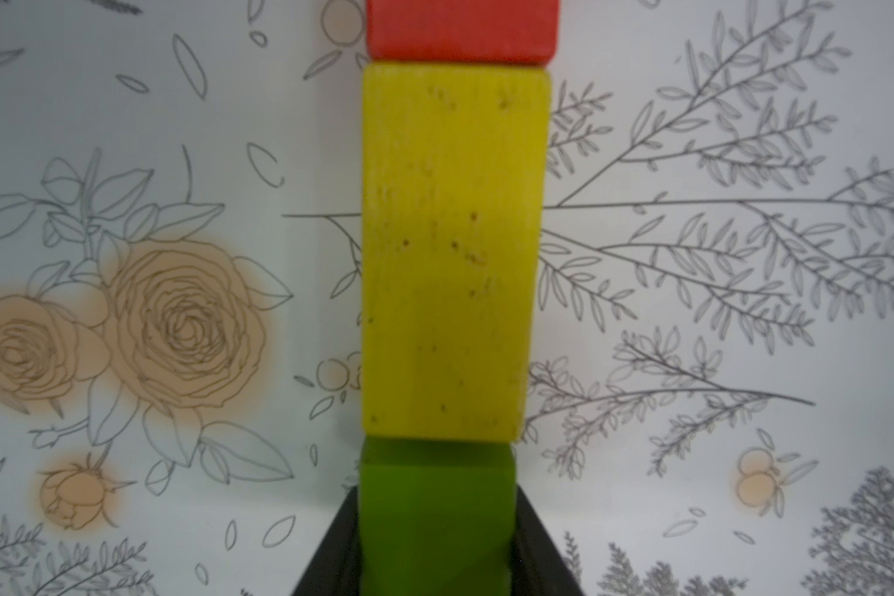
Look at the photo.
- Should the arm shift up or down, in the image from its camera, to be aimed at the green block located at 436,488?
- Up.
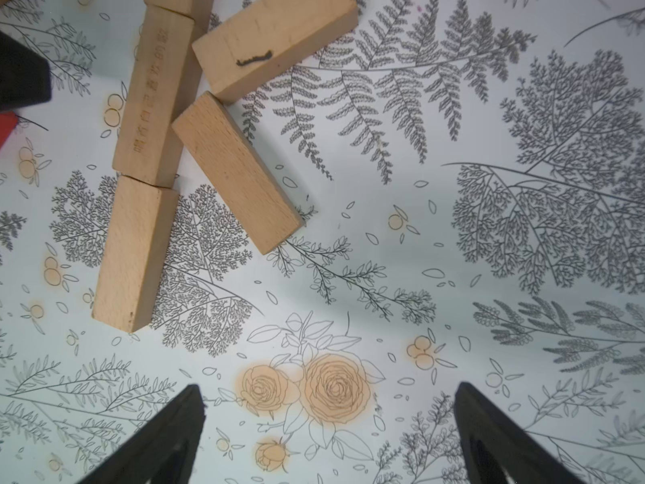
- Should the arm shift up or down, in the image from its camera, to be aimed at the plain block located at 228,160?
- Up.
